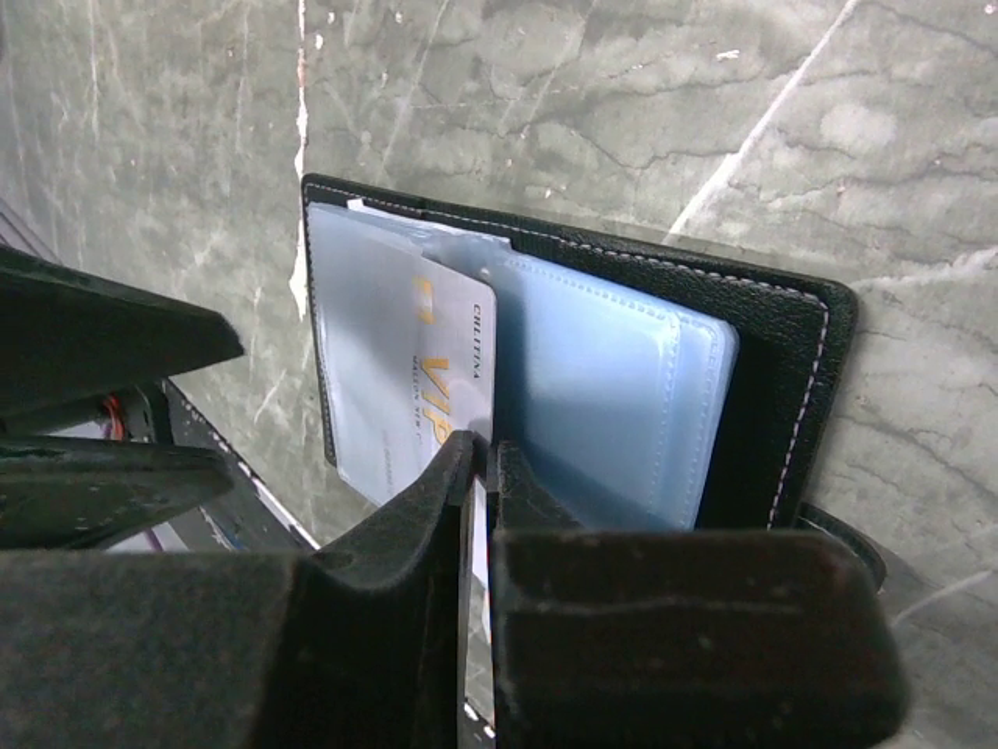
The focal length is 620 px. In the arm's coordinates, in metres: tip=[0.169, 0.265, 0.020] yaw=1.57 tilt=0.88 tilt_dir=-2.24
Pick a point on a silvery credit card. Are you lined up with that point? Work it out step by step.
Silvery credit card: at (403, 323)
Going straight down, the gripper lands at: (528, 424)
Error right in the image ≈ -0.030 m
Error up in the image ≈ 0.023 m
Image right, in the arm's axes = (cos(yaw), sin(yaw)) = (cos(1.57), sin(1.57)) = (0.001, 1.000)
Image up, in the arm's axes = (-sin(yaw), cos(yaw)) = (-1.000, 0.001)
Move = error right × image right + error up × image up = -0.030 × (0.001, 1.000) + 0.023 × (-1.000, 0.001) = (-0.023, -0.030) m
New position = tip + move = (0.169, 0.265) + (-0.023, -0.030) = (0.146, 0.235) m
Distance to move = √((-0.023)² + (-0.030)²) = 0.038 m
Lined up (within 0.02 m)? 0.038 ≥ 0.02, so no
